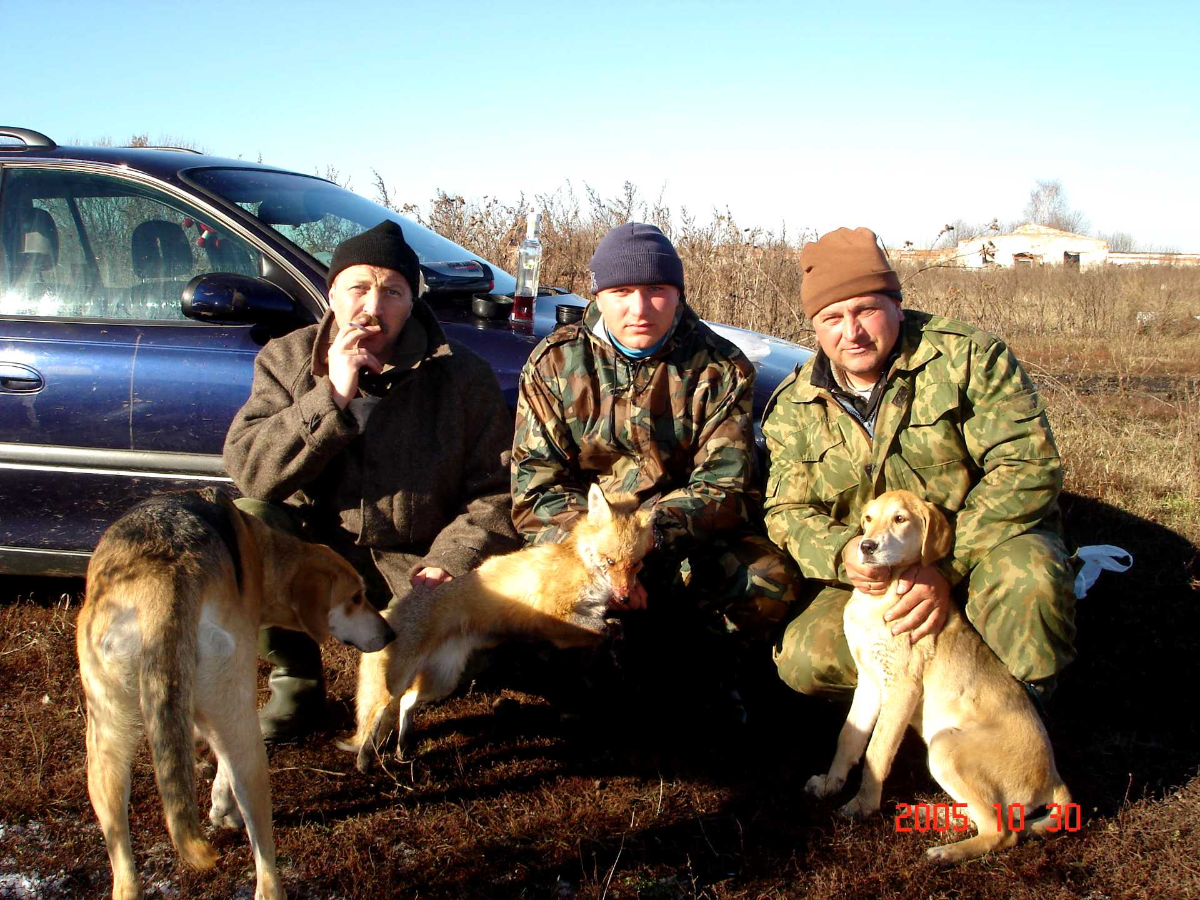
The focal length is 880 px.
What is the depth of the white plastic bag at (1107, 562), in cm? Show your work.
Endpoints: (1074, 593), (1132, 556)
Physical size ≈ 36.2 cm
Size in pixels = √((1132 - 1074)² + (593 - 556)²) = 69 px
Depth = focal length × physical size / size in pixels = 880 × 36.2 / 69 = 461.7 cm
